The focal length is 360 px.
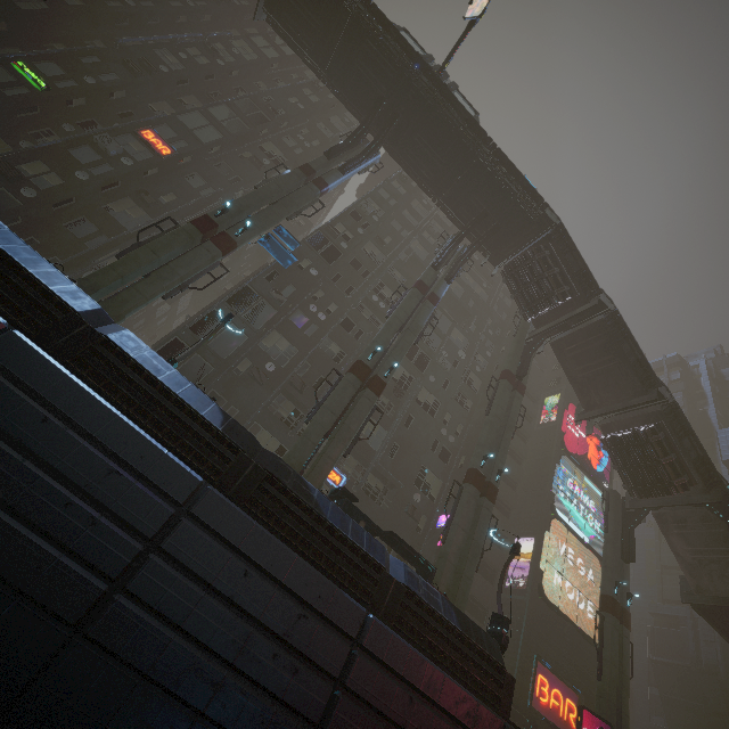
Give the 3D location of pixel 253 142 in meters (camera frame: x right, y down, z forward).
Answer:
(-9.56, -19.07, 31.38)

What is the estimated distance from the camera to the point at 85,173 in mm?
21359

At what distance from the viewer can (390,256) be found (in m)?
35.8

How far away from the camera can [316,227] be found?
62500 mm

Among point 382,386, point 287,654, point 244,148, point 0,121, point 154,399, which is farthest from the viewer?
point 244,148

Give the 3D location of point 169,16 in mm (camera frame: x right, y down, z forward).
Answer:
(-16689, -29730, 31141)

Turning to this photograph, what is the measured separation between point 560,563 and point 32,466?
35.3m

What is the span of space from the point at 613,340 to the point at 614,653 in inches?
754

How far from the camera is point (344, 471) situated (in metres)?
25.4

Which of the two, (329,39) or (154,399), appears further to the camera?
(329,39)

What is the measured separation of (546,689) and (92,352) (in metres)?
33.5

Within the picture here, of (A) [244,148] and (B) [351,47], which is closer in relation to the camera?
(B) [351,47]

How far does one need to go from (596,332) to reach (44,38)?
43.6 m

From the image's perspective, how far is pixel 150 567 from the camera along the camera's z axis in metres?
8.35

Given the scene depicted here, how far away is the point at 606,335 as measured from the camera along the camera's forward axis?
2555 cm

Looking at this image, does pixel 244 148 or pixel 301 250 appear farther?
pixel 244 148

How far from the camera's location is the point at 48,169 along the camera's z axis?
806 inches

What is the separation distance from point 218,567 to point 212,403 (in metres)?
4.71

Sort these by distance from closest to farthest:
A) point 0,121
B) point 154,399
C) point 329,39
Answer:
point 154,399
point 0,121
point 329,39

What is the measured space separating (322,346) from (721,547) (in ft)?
98.9

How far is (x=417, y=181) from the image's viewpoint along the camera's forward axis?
28938 millimetres

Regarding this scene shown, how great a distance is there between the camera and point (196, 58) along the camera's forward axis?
99.8 feet

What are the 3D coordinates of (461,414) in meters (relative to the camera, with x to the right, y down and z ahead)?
(8.68, 4.42, 32.50)
